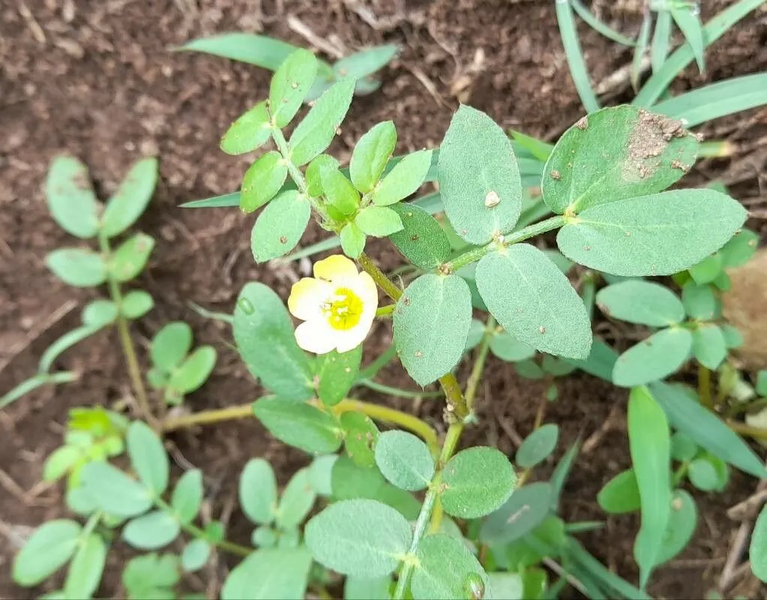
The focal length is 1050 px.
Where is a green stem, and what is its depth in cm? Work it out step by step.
Position in the image: (127, 341)
Opposite edges: (100, 234), (152, 427)
Apparent size = sqrt((152 - 100)**2 + (427 - 234)**2) = 200 px
True size ~ 3.4 cm
Depth = focal length * true size / apparent size = 1050 * 3.4 / 200 = 17.9 cm
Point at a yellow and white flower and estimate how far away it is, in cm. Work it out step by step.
Position in the image: (334, 306)
Opposite edges: (316, 353), (349, 260)
Apparent size = sqrt((349 - 316)**2 + (353 - 260)**2) = 99 px
True size ~ 1.1 cm
Depth = focal length * true size / apparent size = 1050 * 1.1 / 99 = 11.7 cm
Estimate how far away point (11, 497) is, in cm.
18.4
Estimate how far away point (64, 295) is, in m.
0.18
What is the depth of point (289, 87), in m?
0.12
